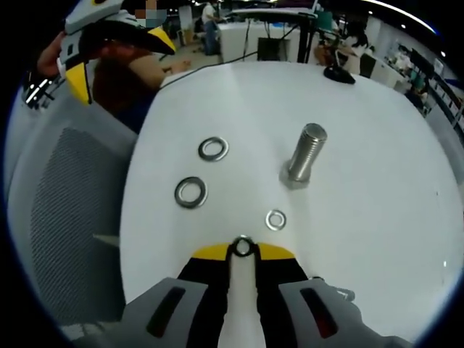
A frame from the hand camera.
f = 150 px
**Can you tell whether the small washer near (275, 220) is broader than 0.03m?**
Nope

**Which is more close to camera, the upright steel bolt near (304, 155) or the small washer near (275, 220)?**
The upright steel bolt, by the look of it.

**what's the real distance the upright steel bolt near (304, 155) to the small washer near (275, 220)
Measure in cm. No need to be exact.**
About 6cm, straight-line.

